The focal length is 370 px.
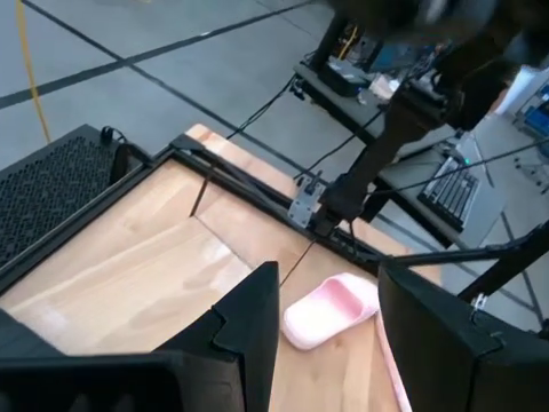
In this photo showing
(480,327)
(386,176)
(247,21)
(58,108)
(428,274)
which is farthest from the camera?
(247,21)

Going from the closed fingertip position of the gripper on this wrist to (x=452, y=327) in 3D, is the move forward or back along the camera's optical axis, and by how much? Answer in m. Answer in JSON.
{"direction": "back", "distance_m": 0.044}

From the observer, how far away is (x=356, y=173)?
719 mm

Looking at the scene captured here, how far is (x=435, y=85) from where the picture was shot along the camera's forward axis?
52.6cm

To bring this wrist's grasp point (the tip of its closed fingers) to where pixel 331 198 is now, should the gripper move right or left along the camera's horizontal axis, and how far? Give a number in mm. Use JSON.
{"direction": "right", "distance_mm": 102}

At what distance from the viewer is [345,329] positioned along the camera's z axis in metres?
0.657

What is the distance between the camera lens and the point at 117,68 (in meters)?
2.564

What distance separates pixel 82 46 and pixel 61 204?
2085mm

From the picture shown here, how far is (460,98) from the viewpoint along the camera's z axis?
530mm

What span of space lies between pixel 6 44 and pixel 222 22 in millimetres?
2350

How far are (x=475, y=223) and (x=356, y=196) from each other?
1.840 feet

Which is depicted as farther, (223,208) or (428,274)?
(428,274)

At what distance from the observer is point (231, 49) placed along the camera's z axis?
3620mm

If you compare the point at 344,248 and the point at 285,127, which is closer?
the point at 344,248

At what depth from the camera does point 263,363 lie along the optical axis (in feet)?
0.253

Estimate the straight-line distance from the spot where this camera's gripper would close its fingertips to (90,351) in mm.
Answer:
427

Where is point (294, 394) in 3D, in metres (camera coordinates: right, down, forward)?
(0.031, 0.285, 0.554)

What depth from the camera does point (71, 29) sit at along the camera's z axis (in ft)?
8.710

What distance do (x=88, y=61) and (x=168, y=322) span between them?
2488 millimetres

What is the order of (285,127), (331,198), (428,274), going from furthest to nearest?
(285,127)
(428,274)
(331,198)

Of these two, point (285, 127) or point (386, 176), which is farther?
point (285, 127)

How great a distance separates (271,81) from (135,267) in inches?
126.49

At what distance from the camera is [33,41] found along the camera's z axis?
2.356 meters

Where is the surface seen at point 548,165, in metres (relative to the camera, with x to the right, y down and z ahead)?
(3.873, -0.576, 4.980)

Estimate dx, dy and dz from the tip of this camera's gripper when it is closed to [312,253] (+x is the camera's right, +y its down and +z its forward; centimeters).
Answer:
(6.8, 8.4, 69.8)

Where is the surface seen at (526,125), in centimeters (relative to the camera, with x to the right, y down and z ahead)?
(364.4, -116.7, 511.5)

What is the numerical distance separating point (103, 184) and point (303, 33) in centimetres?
474.5
